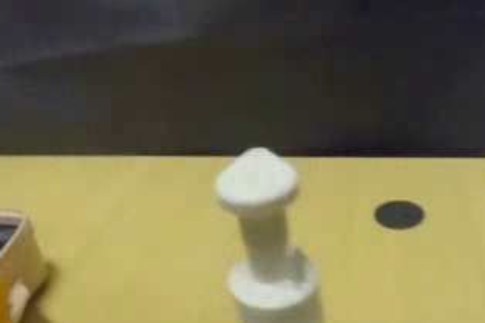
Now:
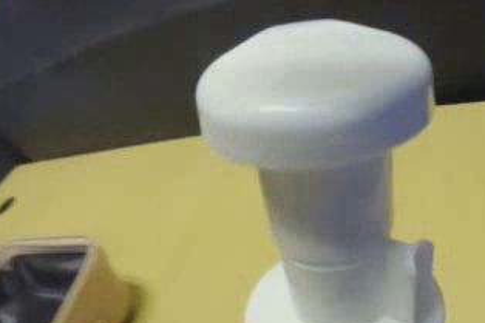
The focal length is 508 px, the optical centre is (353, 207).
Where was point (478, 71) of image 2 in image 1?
[366, 129]
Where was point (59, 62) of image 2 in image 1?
[12, 71]
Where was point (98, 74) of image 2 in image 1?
[43, 88]
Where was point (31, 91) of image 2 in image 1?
out of view
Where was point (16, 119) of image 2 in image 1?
out of view
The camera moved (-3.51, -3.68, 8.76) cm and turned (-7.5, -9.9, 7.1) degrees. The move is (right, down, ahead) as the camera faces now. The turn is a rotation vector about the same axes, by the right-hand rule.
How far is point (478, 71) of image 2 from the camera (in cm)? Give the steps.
In image 1: (366, 129)
Lens distortion: too large to triangulate
Depth by eye ≈ 58.6 cm
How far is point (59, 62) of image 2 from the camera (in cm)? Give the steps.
In image 1: (12, 71)
Lens distortion: too large to triangulate
Depth by eye ≈ 62.8 cm
